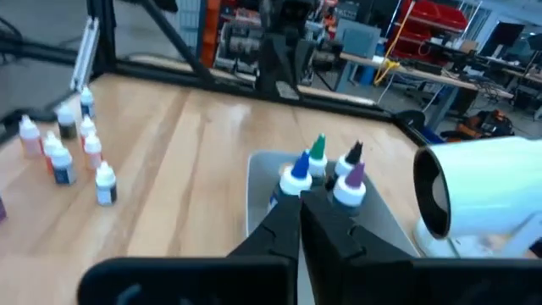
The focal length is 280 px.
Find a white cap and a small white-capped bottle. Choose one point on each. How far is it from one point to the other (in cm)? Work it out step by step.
White cap: at (93, 145), depth ~ 31.8 cm
Small white-capped bottle: at (29, 131), depth ~ 31.3 cm
Difference across the image ~ 7.3 cm
Depth difference = 31.8 - 31.3 = 0.5 cm
Distance = sqrt(difference across the image**2 + depth difference**2) = sqrt(7.3**2 + 0.5**2) = 7.3 cm
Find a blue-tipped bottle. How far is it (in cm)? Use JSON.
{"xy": [296, 179], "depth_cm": 24.5}
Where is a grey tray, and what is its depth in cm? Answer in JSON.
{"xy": [375, 219], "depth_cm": 26.7}
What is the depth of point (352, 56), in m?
2.121
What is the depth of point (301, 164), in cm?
24.1
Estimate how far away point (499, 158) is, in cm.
27.3
